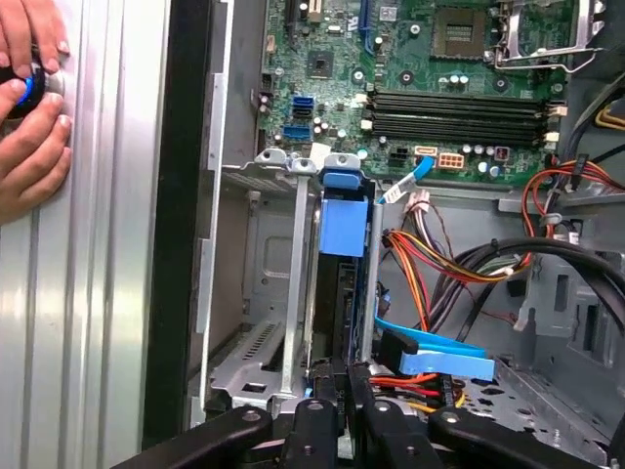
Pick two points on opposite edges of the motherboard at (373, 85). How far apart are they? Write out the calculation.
Real size ≈ 24.5 cm
Edge pixels: (261, 80), (564, 96)
Apparent size = √((564 - 261)² + (96 - 80)²) = 303 px
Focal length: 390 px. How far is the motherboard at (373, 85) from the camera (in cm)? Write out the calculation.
Distance from the camera = focal length · real size / apparent size = 390 · 24.5 / 303 = 31.5 cm
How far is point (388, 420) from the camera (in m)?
0.103
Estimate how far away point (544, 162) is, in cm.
30.9
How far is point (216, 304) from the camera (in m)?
0.255
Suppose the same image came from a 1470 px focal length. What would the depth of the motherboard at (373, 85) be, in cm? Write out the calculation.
Distance from the camera = focal length · real size / apparent size = 1470 · 24.5 / 303 = 118.9 cm
